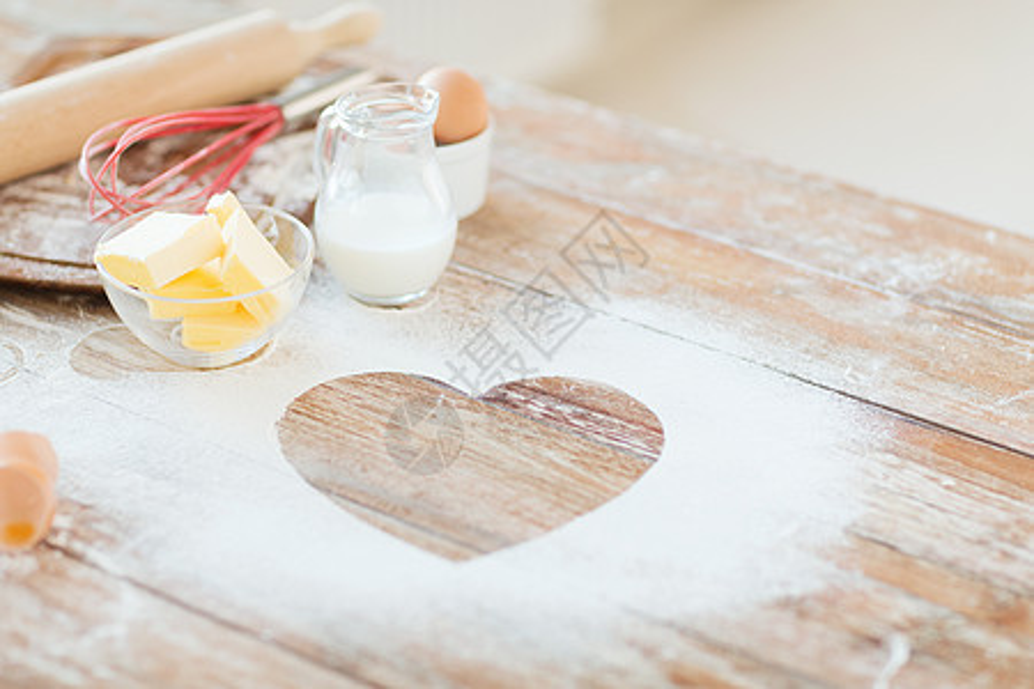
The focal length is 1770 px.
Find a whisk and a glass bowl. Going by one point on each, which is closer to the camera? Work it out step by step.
Whisk: pixel (207, 157), depth: about 118.4 cm
Glass bowl: pixel (212, 311), depth: about 96.6 cm
Comparison: 96.6 < 118.4
Closer to the camera: glass bowl
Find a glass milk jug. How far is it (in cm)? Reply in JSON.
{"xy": [382, 194], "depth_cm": 103.9}
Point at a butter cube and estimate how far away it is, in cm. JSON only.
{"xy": [161, 249], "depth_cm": 94.9}
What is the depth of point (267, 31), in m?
1.255
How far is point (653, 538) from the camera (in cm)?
89.8
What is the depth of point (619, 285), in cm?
108.8
